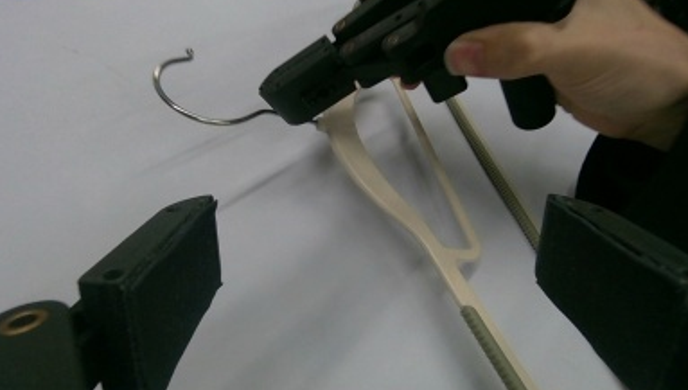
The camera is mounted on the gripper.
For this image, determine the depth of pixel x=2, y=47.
9.4 inches
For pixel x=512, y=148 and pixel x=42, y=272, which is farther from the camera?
Pixel x=512, y=148
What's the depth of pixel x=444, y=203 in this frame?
8.9 inches
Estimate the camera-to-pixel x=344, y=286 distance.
7.1 inches
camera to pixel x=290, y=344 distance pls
6.2 inches
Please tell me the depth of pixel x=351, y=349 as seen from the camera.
6.3 inches
